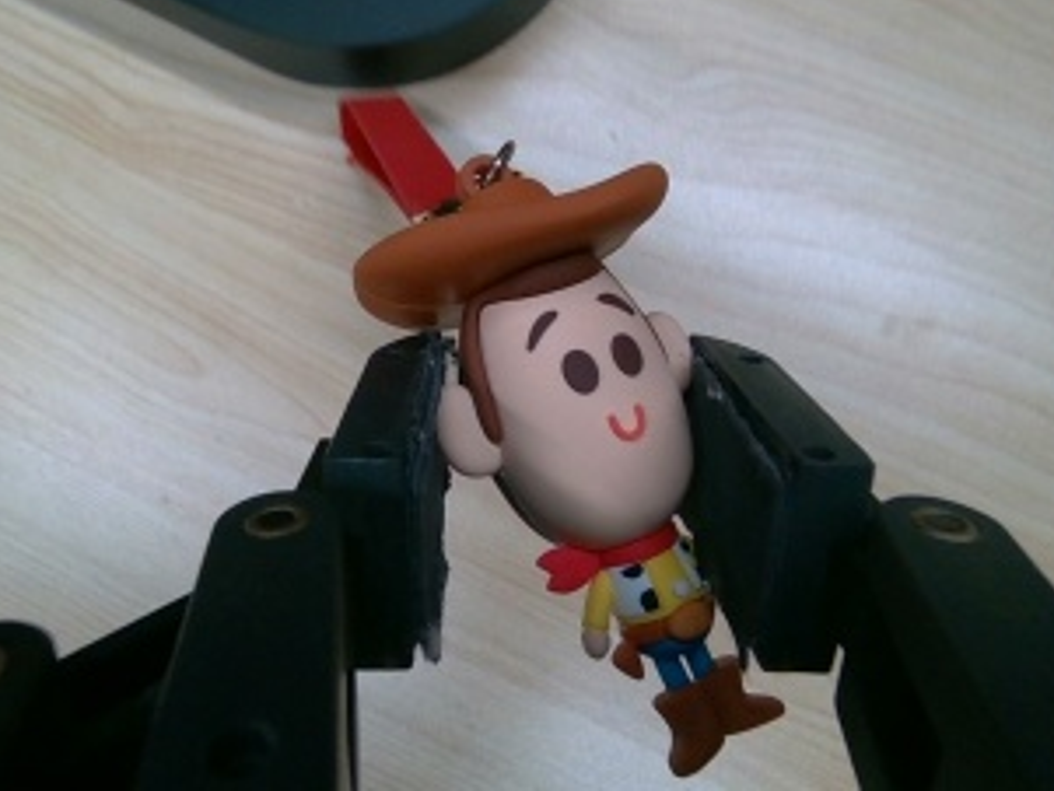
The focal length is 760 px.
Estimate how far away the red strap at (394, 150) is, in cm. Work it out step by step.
Physical size ~ 2.1 cm
Opposite edges: (367, 171), (420, 131)
Size in pixels = sqrt((420 - 367)**2 + (171 - 131)**2) = 66 px
Distance from the camera = focal length * physical size / size in pixels = 760 * 2.1 / 66 = 24.2 cm
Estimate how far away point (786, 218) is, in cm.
23.7
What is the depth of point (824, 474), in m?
0.072
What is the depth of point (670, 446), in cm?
9.2
